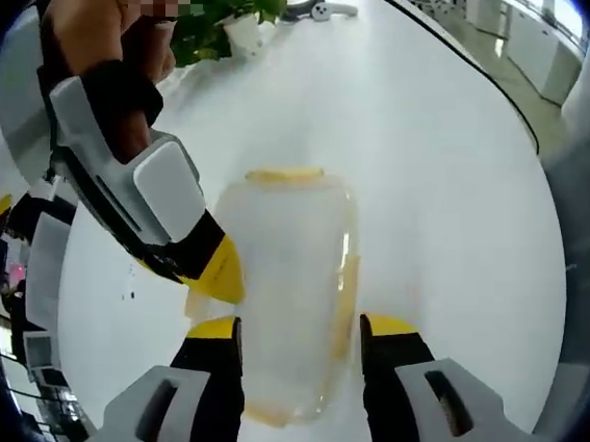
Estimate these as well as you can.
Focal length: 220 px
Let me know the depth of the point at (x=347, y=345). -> approximately 166 millimeters
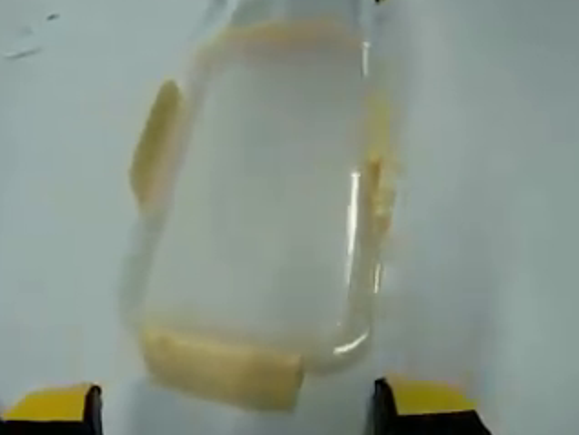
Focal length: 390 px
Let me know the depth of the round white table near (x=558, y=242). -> approximately 144 millimeters
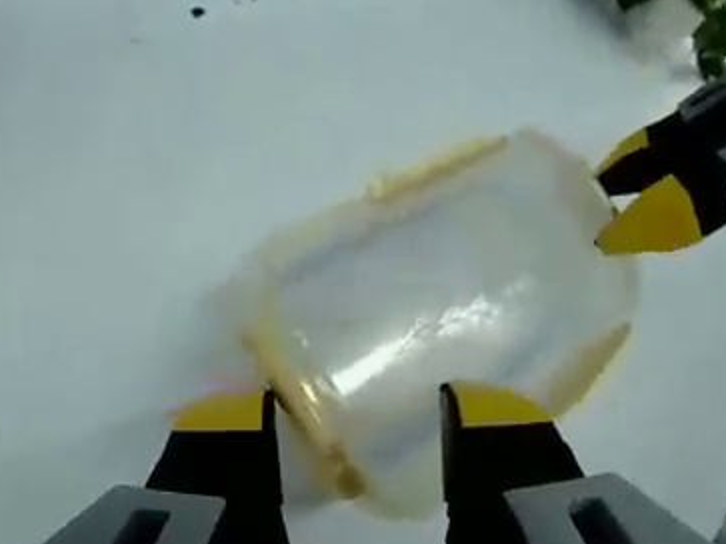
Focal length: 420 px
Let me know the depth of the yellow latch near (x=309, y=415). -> approximately 128 millimeters
